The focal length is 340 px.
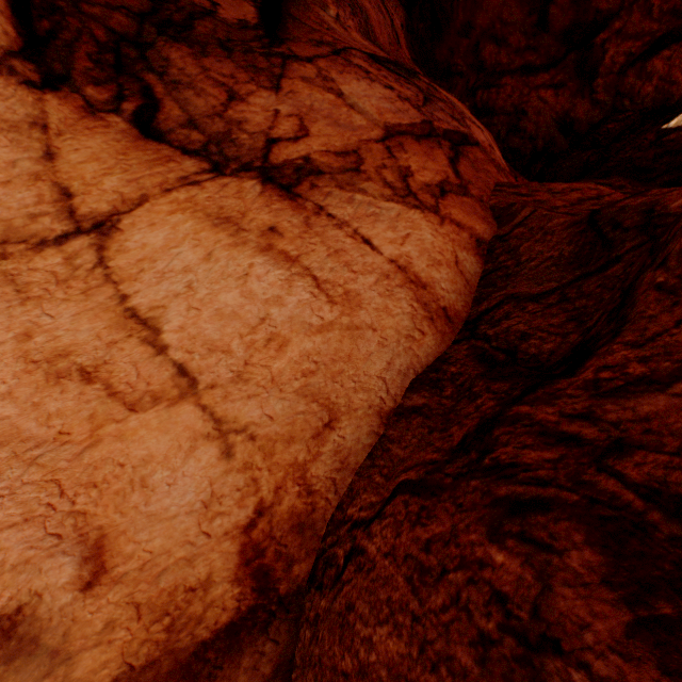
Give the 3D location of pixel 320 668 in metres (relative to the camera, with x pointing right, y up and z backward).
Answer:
(-0.12, -1.95, -2.03)

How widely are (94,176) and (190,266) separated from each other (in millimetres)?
1207

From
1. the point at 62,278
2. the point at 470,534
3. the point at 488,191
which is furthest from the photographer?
the point at 488,191

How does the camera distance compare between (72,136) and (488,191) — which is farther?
(488,191)

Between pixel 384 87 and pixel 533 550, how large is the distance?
5.50m

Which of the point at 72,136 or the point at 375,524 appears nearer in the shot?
the point at 375,524

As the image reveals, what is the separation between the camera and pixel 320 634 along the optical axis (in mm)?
2229

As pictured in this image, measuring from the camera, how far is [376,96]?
14.8 feet

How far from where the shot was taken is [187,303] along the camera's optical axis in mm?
2734

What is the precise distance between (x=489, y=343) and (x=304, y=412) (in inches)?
65.2

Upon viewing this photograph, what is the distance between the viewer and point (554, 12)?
898cm

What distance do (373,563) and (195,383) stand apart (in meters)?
1.74

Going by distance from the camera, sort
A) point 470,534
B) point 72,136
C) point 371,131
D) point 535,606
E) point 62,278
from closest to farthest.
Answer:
point 535,606, point 470,534, point 62,278, point 72,136, point 371,131

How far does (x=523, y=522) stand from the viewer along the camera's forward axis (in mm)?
1342

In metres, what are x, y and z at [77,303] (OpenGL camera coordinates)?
(-2.00, 0.29, -2.58)

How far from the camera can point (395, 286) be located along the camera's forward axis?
10.3ft

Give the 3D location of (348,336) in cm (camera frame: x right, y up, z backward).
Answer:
(7, 4, -293)

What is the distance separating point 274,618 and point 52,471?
1.93m

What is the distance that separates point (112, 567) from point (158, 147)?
11.5 feet

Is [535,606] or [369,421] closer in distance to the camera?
[535,606]

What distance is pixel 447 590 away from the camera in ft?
4.68

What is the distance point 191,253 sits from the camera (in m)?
2.87

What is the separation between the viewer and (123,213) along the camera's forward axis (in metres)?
2.87
